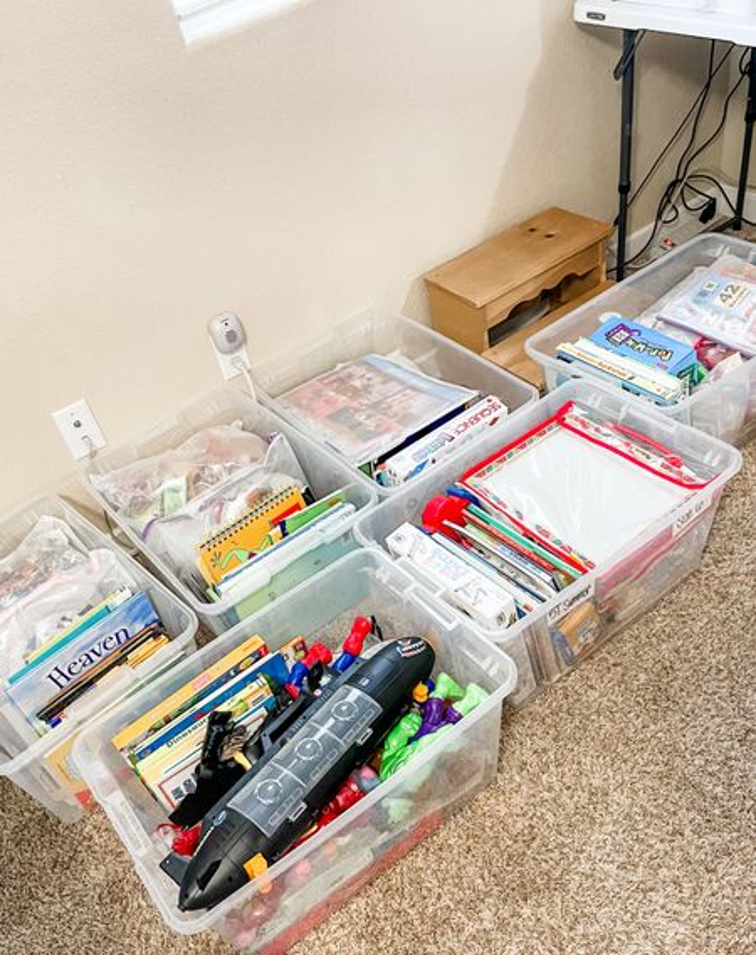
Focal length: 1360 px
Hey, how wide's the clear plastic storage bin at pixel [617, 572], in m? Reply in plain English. I'd put it at 0.48m.
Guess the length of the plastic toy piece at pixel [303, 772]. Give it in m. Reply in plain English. Approximately 0.46m.
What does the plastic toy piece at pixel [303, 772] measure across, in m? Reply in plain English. That'd be about 0.10m.
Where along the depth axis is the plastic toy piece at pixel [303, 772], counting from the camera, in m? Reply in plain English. Around 1.70m.
